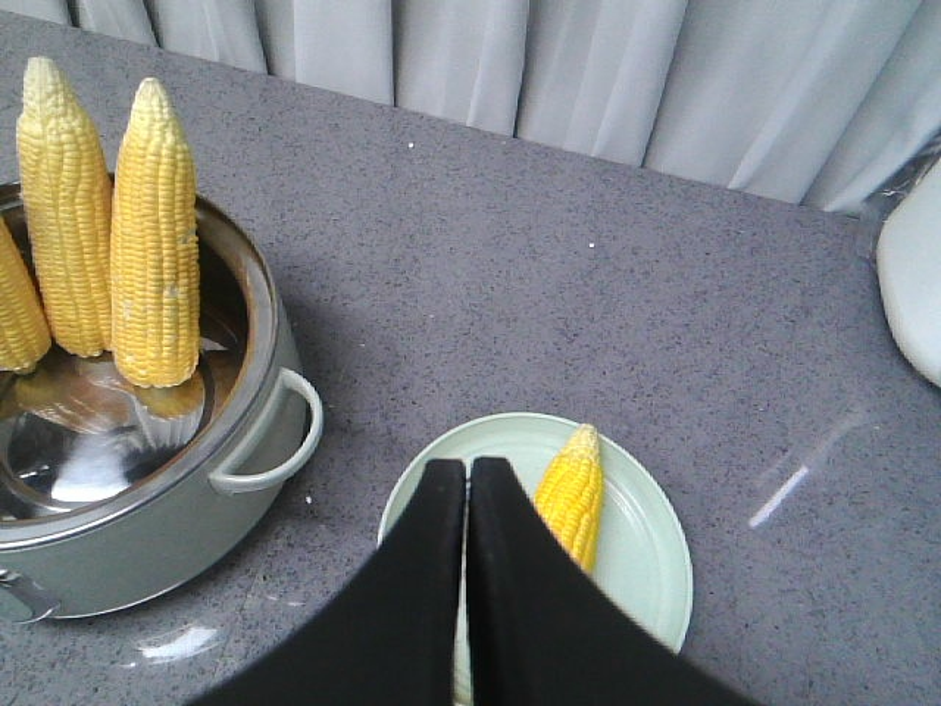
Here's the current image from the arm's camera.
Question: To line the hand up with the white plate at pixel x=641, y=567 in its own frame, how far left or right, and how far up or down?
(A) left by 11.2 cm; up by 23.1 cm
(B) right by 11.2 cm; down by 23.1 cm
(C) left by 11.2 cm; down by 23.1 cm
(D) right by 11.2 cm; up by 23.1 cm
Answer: (B)

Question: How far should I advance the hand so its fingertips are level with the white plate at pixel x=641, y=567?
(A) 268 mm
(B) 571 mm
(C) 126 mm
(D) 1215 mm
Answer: (A)

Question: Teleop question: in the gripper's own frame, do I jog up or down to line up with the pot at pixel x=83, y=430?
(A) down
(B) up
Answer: (A)

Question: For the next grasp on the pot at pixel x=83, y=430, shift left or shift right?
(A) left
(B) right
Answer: (A)

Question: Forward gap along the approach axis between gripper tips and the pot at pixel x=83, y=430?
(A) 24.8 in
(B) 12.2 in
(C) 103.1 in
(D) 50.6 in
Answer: (B)

